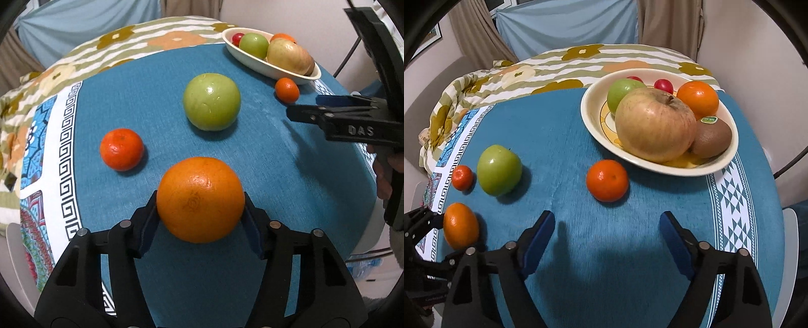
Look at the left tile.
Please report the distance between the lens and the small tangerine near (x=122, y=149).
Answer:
11.3 centimetres, roughly.
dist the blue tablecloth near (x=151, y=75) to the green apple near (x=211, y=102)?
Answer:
Around 13.5 centimetres, point to point.
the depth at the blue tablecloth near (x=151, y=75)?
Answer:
Somewhere near 20.0 centimetres.
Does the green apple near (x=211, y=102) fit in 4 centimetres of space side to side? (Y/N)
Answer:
N
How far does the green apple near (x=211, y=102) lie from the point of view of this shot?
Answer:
Somewhere near 12.1 centimetres.
